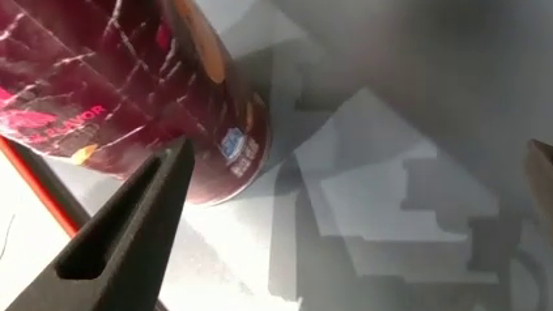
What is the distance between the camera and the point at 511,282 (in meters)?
0.18

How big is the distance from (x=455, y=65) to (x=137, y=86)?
0.579 ft

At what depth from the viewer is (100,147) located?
0.398 ft

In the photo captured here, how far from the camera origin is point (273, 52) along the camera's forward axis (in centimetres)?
24.0

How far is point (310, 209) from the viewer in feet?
0.69

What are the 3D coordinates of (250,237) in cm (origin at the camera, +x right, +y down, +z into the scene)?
(-1.2, 4.0, 21.0)

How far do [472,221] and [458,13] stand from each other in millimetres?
119

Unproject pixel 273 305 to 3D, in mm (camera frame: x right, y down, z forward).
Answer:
(-1, 69, 198)

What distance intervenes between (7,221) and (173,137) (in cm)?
16.4

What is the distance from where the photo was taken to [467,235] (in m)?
0.19

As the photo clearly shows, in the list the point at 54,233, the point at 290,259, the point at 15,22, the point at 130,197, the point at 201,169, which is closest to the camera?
the point at 15,22

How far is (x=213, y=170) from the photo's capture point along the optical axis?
0.17 metres

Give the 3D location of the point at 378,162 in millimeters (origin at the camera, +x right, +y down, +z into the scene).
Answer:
(52, 4, 212)

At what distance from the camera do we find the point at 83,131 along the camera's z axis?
0.11 metres

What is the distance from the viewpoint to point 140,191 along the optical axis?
0.10 metres

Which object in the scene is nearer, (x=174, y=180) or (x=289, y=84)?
(x=174, y=180)

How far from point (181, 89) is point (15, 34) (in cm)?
4.8

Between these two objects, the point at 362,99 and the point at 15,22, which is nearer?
the point at 15,22

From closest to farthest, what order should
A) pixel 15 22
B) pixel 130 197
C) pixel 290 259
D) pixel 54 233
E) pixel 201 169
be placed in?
pixel 15 22 → pixel 130 197 → pixel 201 169 → pixel 290 259 → pixel 54 233

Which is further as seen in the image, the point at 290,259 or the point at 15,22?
the point at 290,259

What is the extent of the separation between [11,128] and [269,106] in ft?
0.46

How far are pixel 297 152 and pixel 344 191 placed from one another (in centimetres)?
3.2

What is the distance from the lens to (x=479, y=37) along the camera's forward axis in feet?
0.74
